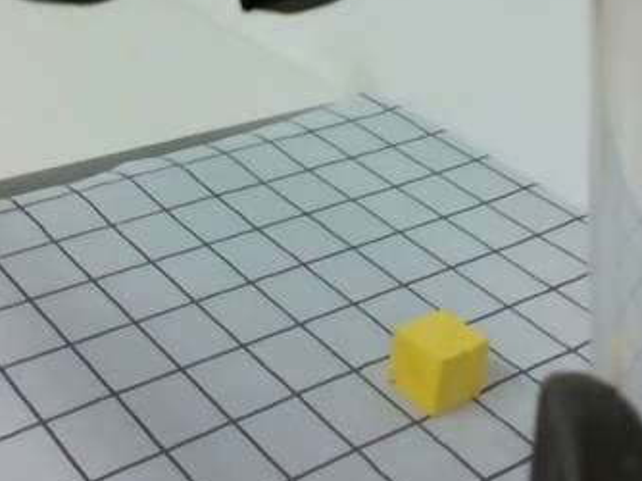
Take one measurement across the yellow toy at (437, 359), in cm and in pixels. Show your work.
True size ≈ 4.6 cm
Edges: (407, 397), (466, 326)
Size in the image = √((466 - 407)² + (397 - 326)²) = 92 px
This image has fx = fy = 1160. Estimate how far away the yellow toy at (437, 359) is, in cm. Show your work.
Distance = focal length · true size / size in the image = 1160 · 4.6 / 92 = 58.0 cm
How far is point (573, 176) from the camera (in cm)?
78.0
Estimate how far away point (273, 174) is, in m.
0.766
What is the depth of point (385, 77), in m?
0.902
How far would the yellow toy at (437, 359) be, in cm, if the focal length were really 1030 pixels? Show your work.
Distance = focal length · true size / size in the image = 1030 · 4.6 / 92 = 51.5 cm
